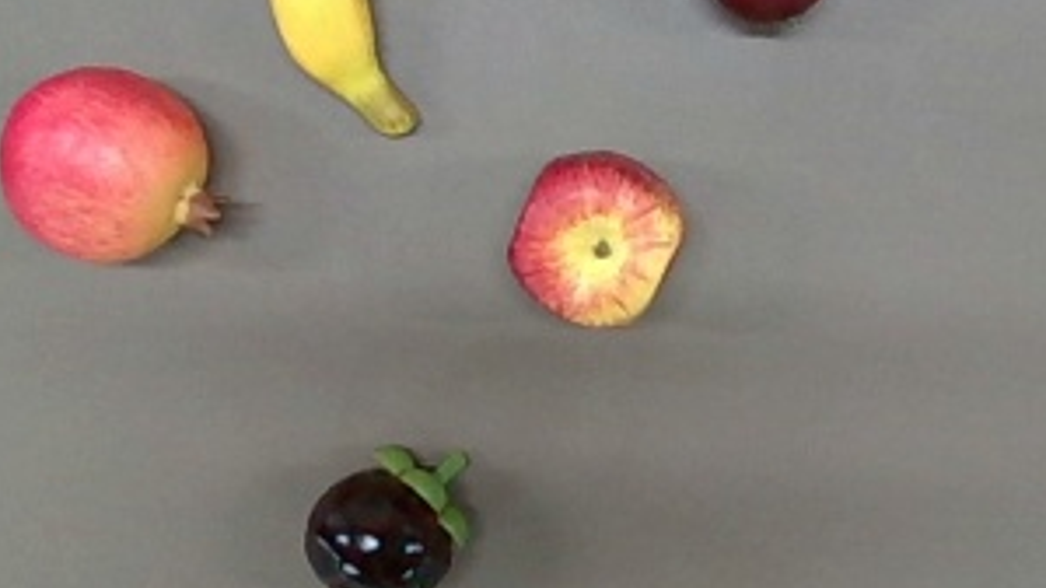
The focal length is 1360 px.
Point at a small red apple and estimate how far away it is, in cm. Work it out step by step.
Position in the image: (603, 218)
Endpoints: (556, 314), (631, 164)
Apparent size = sqrt((631 - 556)**2 + (314 - 164)**2) = 168 px
Physical size ~ 6.5 cm
Depth = focal length * physical size / apparent size = 1360 * 6.5 / 168 = 52.6 cm
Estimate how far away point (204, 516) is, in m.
0.605
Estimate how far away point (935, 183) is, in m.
0.575
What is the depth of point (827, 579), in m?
0.606
